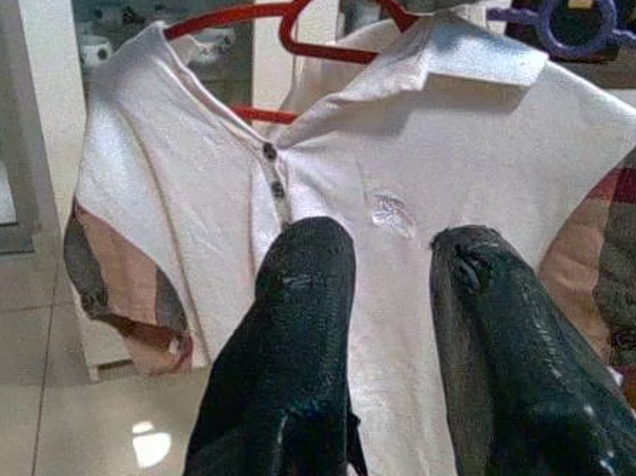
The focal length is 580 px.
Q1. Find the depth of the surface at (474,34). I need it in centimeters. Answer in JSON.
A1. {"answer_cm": 26.7}

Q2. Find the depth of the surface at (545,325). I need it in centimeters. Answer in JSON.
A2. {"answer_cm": 6.7}

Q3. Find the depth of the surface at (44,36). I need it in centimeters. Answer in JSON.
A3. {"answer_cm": 73.4}

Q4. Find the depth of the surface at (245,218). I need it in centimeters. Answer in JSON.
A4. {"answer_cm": 35.4}

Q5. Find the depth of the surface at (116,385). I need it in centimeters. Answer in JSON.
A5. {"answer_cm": 106.9}

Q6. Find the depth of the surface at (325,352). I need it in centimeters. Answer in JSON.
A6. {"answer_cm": 6.8}

